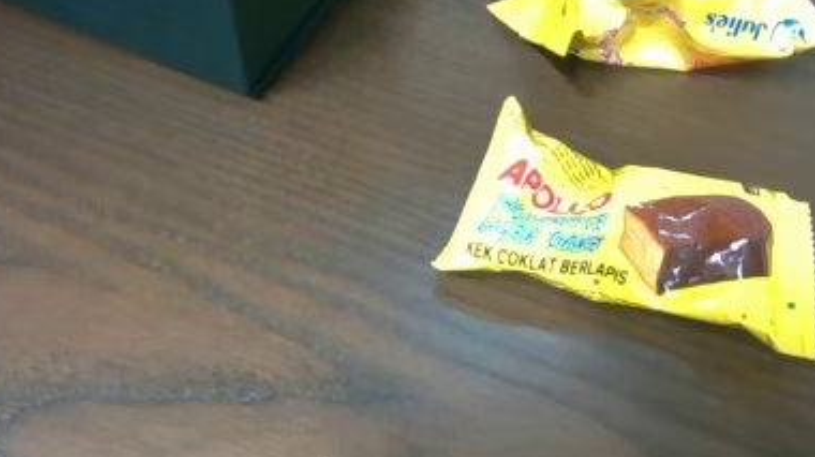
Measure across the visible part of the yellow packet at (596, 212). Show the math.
Actual size ≈ 10.2 cm
Opposite edges: (475, 183), (813, 265)
Apparent size = √((813 - 475)² + (265 - 183)²) = 348 px
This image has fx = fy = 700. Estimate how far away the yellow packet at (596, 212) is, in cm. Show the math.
Depth = focal length · actual size / apparent size = 700 · 10.2 / 348 = 20.5 cm
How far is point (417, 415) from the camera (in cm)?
18.7
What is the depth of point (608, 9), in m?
0.229
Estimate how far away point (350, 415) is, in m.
0.185
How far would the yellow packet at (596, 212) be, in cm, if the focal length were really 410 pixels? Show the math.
Depth = focal length · actual size / apparent size = 410 · 10.2 / 348 = 12.0 cm
